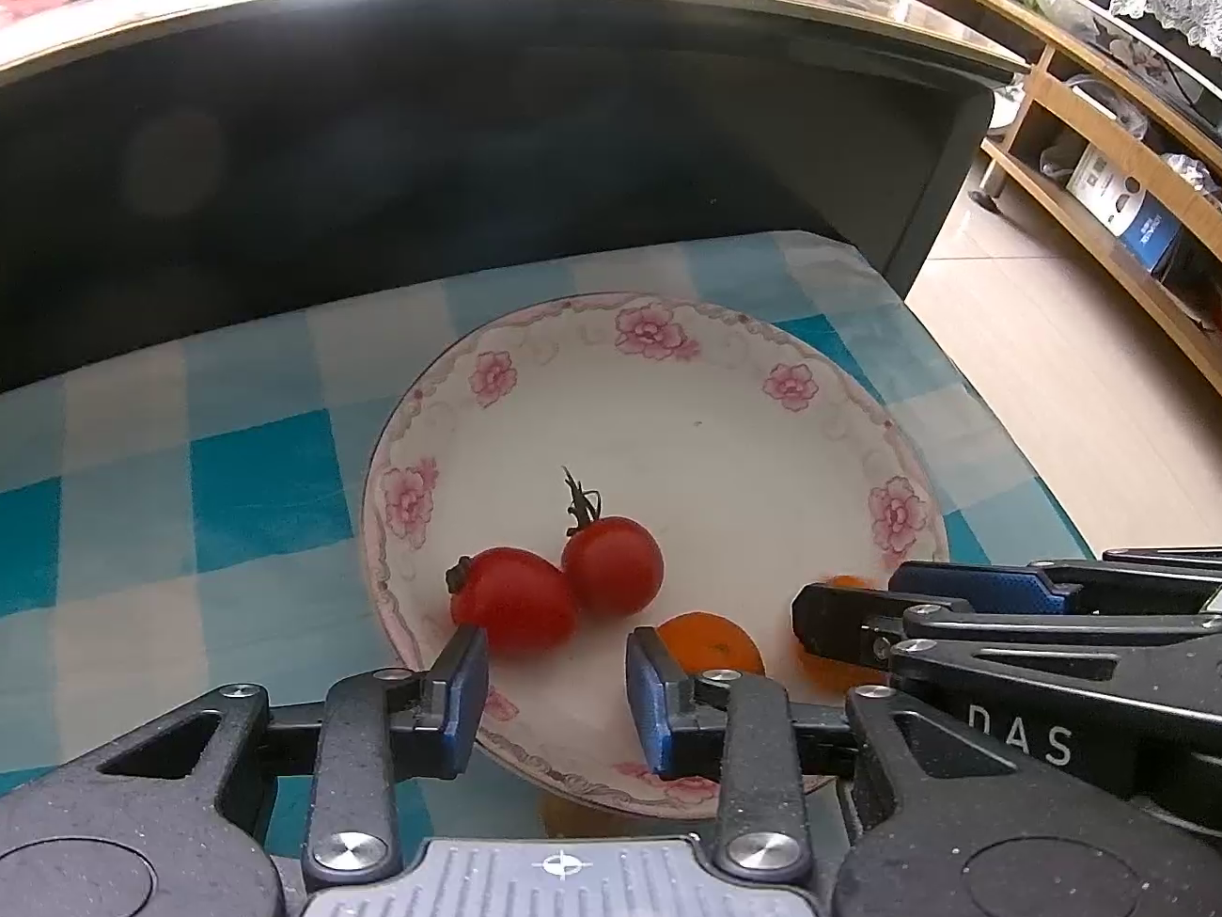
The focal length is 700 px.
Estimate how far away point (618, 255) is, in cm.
30.9
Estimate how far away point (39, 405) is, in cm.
23.7
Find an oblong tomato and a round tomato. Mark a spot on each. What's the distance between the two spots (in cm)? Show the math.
Oblong tomato: at (514, 597), depth ≈ 18.6 cm
Round tomato: at (611, 563), depth ≈ 19.8 cm
Offset across the image ≈ 2.8 cm
Depth offset = 19.8 - 18.6 = 1.2 cm
Total distance = √(offset across the image² + depth offset²) = √(2.8² + 1.2²) = 3.0 cm
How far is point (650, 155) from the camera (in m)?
0.272
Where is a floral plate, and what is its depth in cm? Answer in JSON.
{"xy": [750, 372], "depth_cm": 25.9}
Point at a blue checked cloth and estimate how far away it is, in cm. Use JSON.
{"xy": [93, 503], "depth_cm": 22.0}
